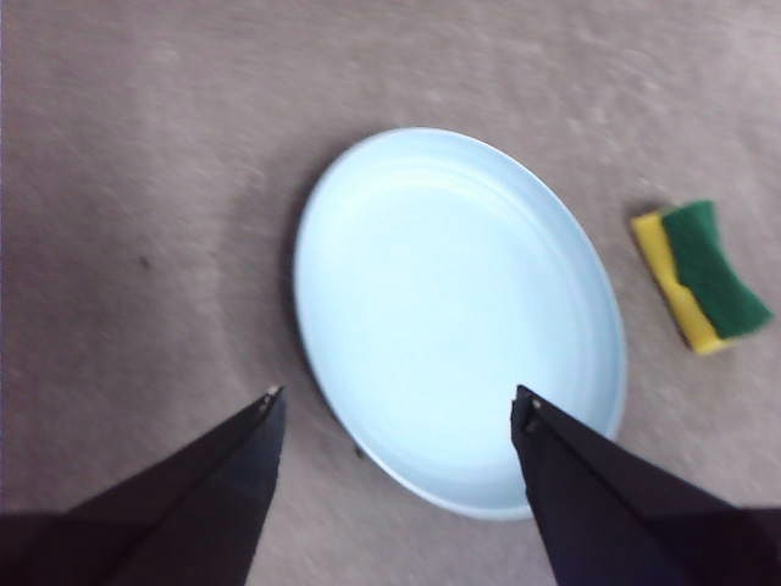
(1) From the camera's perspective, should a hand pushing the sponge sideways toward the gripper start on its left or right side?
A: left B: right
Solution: B: right
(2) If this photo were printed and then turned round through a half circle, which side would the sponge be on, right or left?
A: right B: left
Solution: B: left
